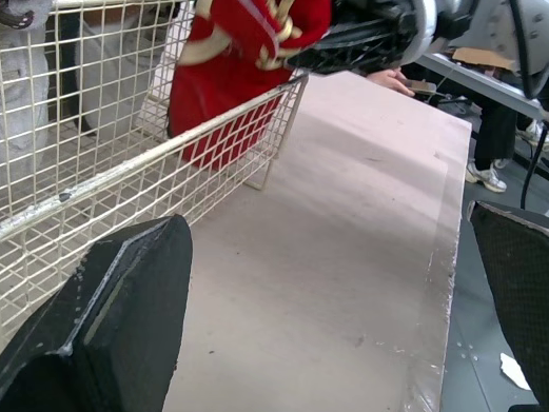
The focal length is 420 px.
Q1. Tell me how far into the scene the surface at (139, 281) sits, measured from the camera. [centimeters] Roughly is fine.
A1. Approx. 7 centimeters.

Q2. Compute the depth of the surface at (89, 194) in camera coordinates. [centimeters] Roughly is fine.
A2. Approx. 15 centimeters.

Q3. Is the surface at (305, 60) nearer to the point the photo was taken from than the surface at (523, 60)? (yes/no)
A3. Yes.

Q4. Say the depth of the surface at (154, 66). [centimeters] Roughly is fine.
A4. Approx. 27 centimeters.

Q5. For this image, determine the depth of the surface at (523, 300). [centimeters] Roughly is fine.
A5. Approx. 8 centimeters.

Q6. Range to the surface at (199, 352)? [centimeters] Roughly is fine.
A6. Approx. 21 centimeters.

